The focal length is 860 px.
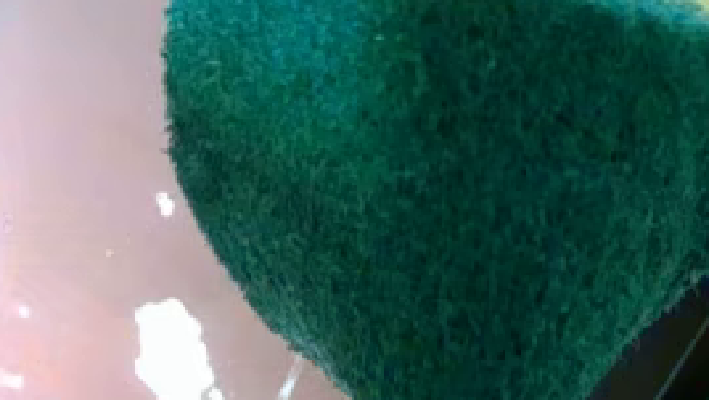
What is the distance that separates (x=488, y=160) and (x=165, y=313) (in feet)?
0.56

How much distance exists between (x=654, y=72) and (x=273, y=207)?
0.03 meters

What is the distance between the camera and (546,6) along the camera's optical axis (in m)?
0.06

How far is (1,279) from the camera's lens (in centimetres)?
22.3

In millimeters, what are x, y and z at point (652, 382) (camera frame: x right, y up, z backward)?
(70, -43, -196)

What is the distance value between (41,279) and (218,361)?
1.88 inches

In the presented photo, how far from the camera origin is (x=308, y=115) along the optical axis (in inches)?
2.58

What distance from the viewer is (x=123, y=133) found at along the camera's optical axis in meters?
0.21

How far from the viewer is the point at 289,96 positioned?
66 millimetres

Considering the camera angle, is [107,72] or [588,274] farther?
[107,72]

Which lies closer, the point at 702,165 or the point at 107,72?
the point at 702,165

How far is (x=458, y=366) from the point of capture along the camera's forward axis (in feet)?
0.23

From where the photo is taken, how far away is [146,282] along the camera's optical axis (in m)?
0.22

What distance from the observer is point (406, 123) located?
6.3 centimetres

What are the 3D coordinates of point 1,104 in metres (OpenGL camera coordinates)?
(-0.083, 0.023, -0.213)

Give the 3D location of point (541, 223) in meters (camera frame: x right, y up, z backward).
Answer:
(0.014, -0.002, -0.065)

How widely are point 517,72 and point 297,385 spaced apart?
6.93 inches

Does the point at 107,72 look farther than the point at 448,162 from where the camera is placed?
Yes

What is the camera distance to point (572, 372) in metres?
0.07

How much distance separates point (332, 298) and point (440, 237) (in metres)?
0.01

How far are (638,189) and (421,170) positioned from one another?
1.7 cm
